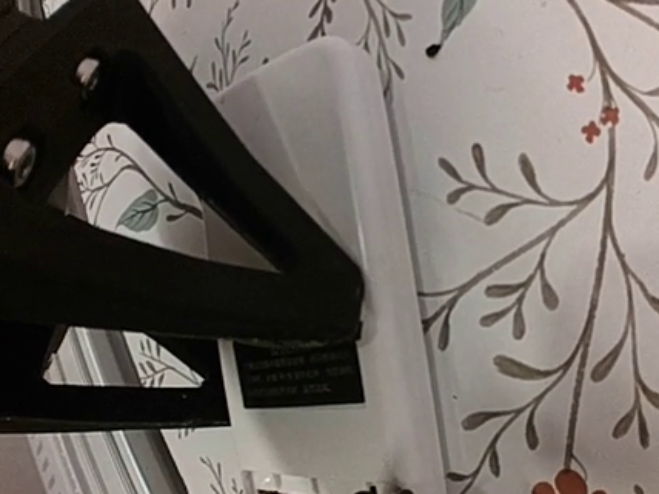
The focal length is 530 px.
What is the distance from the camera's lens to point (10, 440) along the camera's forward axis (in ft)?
1.021

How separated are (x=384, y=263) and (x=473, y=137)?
0.033 metres

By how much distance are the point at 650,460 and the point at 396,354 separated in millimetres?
55

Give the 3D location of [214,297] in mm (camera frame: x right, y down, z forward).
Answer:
(-18, 8, 82)

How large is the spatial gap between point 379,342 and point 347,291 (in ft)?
0.041

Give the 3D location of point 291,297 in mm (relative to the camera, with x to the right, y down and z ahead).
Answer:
(-7, 9, 92)

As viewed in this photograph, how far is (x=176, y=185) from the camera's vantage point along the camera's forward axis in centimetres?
17.6

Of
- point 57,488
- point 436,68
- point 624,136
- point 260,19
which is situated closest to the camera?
point 624,136

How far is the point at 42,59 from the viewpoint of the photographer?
69mm

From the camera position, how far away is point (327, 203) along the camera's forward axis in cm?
11.0

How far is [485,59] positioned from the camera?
10.5 centimetres

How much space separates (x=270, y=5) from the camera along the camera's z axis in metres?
0.150

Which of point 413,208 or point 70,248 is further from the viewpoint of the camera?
point 413,208

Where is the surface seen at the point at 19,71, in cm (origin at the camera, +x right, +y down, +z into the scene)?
(-4.6, -2.5, 6.5)

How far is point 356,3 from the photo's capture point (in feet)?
0.422

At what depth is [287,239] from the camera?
98 mm

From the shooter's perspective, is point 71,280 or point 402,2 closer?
point 71,280

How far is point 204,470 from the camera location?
6.42 inches

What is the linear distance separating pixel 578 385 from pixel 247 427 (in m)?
0.076

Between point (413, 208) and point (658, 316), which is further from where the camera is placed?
point (413, 208)

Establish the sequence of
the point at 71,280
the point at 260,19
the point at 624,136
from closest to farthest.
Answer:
the point at 71,280 < the point at 624,136 < the point at 260,19

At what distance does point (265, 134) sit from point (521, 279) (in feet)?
0.217

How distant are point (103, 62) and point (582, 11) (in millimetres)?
93
